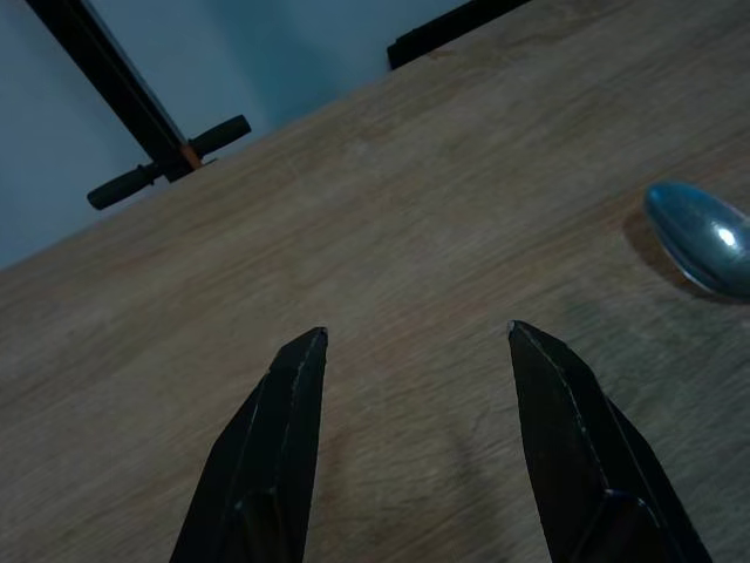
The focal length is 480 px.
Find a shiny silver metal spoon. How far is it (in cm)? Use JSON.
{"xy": [704, 233], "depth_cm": 19.4}
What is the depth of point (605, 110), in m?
0.297
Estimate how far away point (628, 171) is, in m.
0.260
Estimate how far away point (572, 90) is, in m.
0.319
